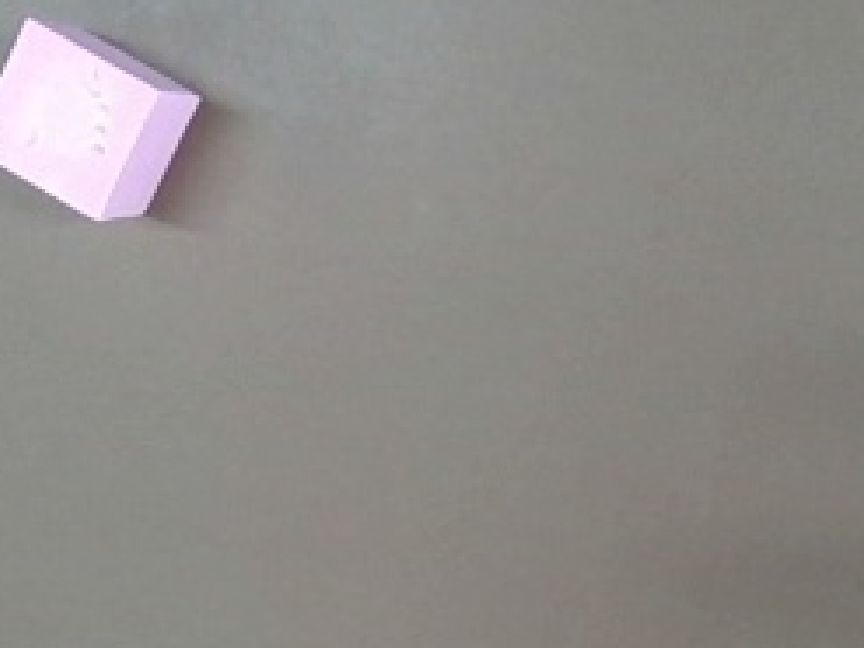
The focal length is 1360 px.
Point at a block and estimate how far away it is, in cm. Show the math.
Location: (82, 120)
Opposite edges: (49, 189), (118, 51)
Apparent size = sqrt((118 - 49)^2 + (189 - 51)^2) = 154 px
Real size: about 6.3 cm
Distance = focal length * real size / apparent size = 1360 * 6.3 / 154 = 55.6 cm
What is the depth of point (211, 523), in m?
0.641
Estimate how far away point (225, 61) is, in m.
0.602
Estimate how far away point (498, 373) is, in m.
0.619
